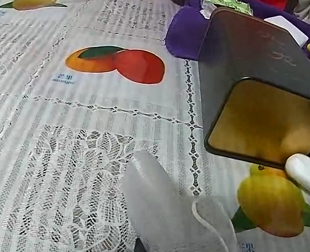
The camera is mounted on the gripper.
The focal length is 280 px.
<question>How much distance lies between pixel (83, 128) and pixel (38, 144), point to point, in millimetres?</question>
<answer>around 30 millimetres</answer>
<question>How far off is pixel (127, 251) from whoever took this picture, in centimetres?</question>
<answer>around 11.8 centimetres</answer>
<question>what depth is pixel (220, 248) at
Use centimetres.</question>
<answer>around 12.7 centimetres</answer>
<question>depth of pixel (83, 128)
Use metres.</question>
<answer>around 0.171 metres</answer>
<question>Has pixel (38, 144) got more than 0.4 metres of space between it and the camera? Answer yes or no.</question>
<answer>no</answer>
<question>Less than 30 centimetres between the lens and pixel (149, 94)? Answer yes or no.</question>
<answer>yes</answer>
